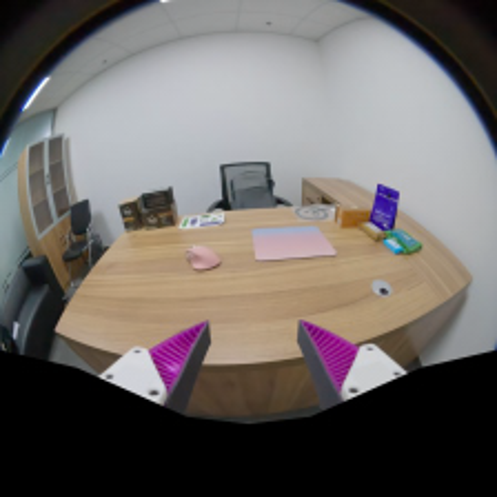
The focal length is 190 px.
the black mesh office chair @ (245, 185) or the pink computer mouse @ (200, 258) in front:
The pink computer mouse.
